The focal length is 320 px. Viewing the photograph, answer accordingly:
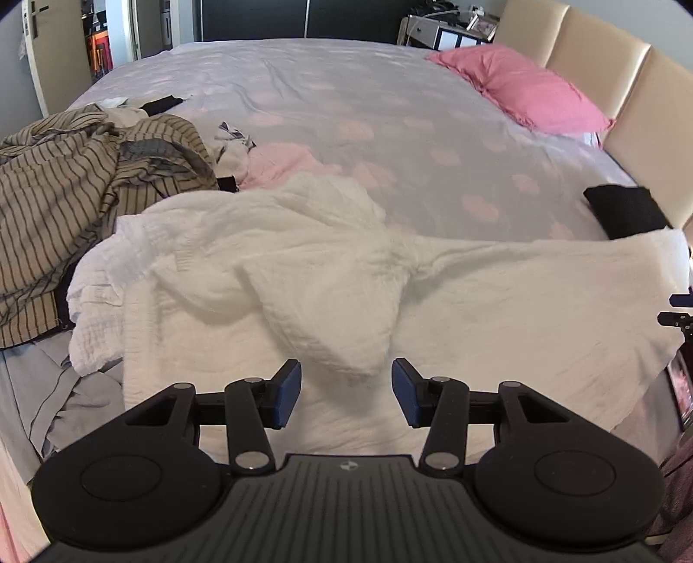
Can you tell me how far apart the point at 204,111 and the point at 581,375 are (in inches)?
32.08

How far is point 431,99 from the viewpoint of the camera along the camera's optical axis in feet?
2.483

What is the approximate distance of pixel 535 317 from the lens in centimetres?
35.1

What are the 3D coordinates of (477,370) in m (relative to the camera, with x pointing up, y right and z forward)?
(-0.081, 0.130, 0.301)

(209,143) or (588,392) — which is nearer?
(588,392)

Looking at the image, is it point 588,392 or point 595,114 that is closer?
point 588,392

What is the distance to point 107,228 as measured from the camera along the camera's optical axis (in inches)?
10.18

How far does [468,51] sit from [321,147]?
3.484 ft

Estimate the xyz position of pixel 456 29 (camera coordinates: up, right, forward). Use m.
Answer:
(1.479, 0.613, 1.311)

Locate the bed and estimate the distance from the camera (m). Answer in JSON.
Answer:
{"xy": [390, 108], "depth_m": 0.666}

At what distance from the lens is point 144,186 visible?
29.6 cm

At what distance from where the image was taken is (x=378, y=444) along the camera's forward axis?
0.204 metres

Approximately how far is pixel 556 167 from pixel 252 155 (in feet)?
2.321

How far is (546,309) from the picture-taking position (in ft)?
1.180

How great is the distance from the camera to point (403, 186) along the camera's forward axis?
47.6cm

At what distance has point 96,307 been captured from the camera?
8.86 inches

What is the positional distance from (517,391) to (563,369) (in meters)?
0.295

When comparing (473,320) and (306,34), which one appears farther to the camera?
(306,34)
